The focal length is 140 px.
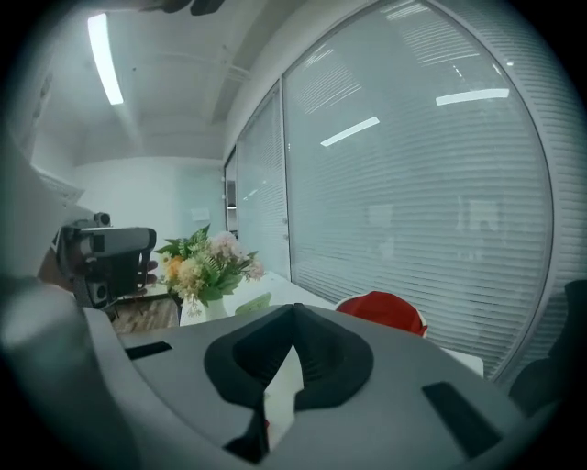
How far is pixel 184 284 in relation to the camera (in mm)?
215

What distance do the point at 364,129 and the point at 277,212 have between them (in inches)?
26.35

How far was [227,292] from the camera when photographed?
27.9 centimetres

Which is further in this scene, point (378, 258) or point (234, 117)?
point (234, 117)

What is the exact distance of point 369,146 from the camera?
41.7 centimetres

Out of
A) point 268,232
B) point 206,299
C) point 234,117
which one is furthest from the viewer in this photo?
point 234,117

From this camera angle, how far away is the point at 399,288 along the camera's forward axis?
0.388 meters

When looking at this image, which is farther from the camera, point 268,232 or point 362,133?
point 268,232

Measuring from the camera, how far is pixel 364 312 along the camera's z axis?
0.274 m

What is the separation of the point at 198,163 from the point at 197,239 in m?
2.701

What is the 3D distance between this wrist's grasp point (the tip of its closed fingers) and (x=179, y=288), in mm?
247

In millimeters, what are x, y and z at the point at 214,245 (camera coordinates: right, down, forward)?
(-168, 23, 265)

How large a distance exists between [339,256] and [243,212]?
1.227 m

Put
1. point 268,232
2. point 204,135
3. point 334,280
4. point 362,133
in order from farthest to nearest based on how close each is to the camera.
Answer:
1. point 204,135
2. point 268,232
3. point 334,280
4. point 362,133

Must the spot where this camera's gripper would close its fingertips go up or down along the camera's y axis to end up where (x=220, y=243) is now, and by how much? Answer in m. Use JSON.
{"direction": "up", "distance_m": 0.034}

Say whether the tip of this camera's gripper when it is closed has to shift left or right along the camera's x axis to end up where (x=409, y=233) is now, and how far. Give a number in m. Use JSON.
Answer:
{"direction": "right", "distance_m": 0.362}

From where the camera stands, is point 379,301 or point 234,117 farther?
point 234,117

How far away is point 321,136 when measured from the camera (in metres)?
0.579

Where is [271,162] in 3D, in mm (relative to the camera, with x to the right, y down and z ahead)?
(-168, -532, 938)

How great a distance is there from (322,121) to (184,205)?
8.034 feet

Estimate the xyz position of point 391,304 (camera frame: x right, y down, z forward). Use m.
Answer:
(0.211, 0.153, 0.250)

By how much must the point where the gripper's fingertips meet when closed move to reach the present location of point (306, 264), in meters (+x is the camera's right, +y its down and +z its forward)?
(0.072, 0.112, 0.641)

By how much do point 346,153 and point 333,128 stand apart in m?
0.152

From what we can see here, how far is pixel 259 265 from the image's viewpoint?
31.0cm

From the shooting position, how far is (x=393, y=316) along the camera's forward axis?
248 millimetres

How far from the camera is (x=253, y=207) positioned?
1237 mm

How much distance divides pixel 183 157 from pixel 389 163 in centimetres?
299.0
